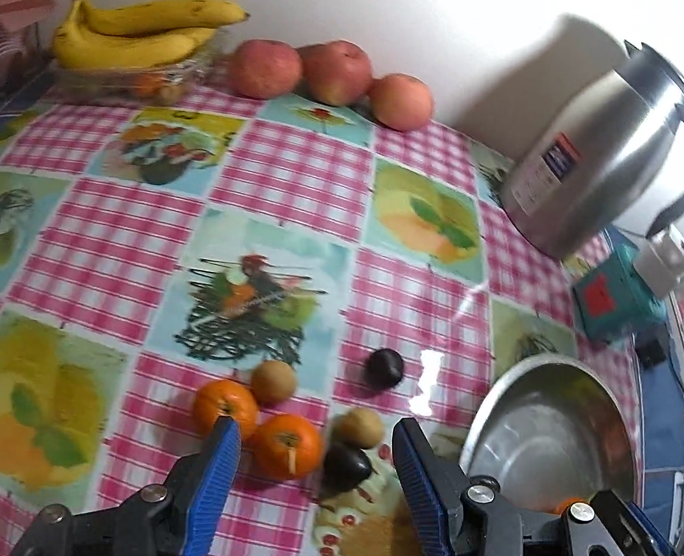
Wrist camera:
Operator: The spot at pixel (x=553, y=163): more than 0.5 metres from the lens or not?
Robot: nope
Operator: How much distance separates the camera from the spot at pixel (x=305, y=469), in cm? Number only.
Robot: 16.4
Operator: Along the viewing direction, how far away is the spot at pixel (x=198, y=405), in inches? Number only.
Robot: 6.5
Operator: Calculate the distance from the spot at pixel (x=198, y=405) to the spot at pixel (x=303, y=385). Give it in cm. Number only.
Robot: 7.0
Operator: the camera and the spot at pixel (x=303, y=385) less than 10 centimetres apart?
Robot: nope
